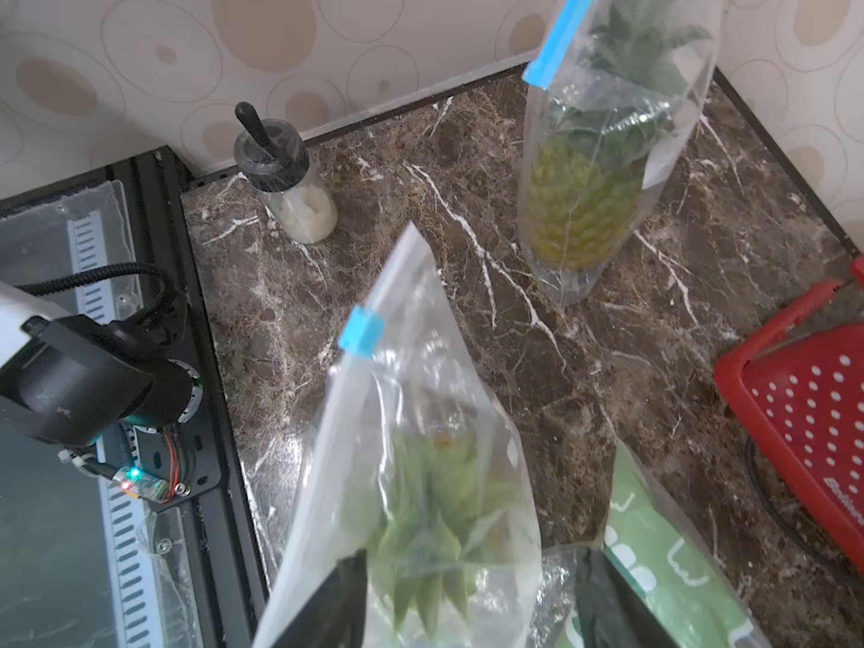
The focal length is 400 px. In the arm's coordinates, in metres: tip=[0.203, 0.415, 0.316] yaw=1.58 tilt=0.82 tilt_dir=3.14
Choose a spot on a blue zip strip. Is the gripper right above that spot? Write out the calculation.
Blue zip strip: pixel (542, 69)
Going straight down, the gripper lands at: (467, 527)
Error right in the picture: about 0.036 m
Error up in the picture: about 0.221 m
Picture right, in the arm's axes = (cos(yaw), sin(yaw)) = (cos(1.58), sin(1.58)) = (-0.009, 1.000)
Picture up, in the arm's axes = (-sin(yaw), cos(yaw)) = (-1.000, -0.009)
Move = error right * picture right + error up * picture up = 0.036 * (-0.009, 1.000) + 0.221 * (-1.000, -0.009) = (-0.221, 0.034) m
Goal = tip + move = (0.203, 0.415) + (-0.221, 0.034) = (-0.018, 0.449) m
Distance to move = sqrt((-0.221)^2 + 0.034^2) = 0.224 m
Lined up (within 0.02 m)? 0.224 >= 0.02, so no
